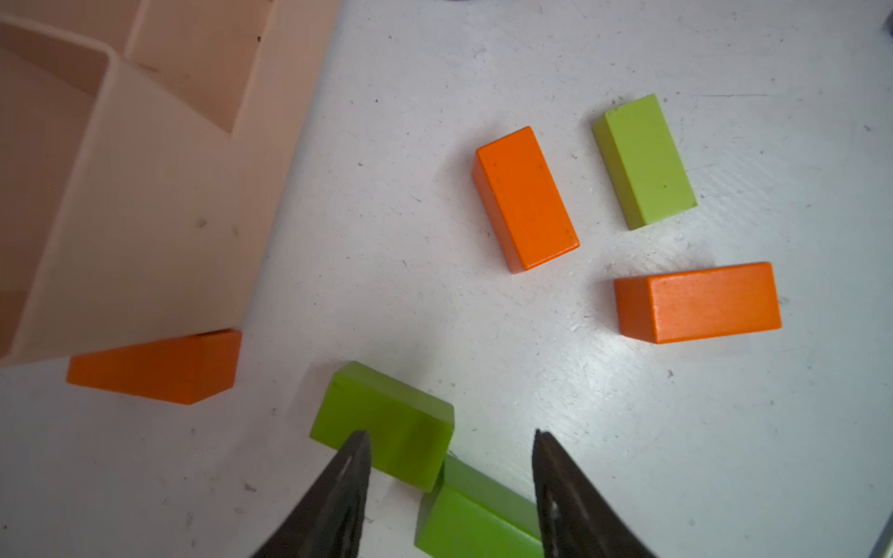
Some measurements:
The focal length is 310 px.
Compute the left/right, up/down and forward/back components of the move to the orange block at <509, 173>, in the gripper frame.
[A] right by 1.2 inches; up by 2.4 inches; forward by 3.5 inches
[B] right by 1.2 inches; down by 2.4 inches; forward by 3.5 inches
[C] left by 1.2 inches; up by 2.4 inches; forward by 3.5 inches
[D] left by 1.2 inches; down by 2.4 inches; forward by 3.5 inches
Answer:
A
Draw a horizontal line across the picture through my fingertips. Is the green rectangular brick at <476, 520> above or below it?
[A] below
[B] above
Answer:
A
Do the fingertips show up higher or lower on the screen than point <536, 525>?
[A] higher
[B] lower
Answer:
A
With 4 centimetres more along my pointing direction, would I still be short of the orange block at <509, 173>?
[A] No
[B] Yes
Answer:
B
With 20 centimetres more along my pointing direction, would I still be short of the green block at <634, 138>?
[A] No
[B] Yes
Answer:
A
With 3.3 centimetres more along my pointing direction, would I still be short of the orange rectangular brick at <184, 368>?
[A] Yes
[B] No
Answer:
A
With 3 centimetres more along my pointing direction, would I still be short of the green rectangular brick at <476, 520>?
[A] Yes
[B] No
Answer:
B
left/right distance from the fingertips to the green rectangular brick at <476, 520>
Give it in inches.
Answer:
right by 0.5 inches
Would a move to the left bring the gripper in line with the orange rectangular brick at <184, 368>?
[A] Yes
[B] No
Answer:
A
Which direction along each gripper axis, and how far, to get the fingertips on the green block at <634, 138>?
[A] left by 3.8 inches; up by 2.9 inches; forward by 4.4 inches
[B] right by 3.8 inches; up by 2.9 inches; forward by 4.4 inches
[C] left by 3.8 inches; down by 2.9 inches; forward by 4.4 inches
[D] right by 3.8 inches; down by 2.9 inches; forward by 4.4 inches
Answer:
B
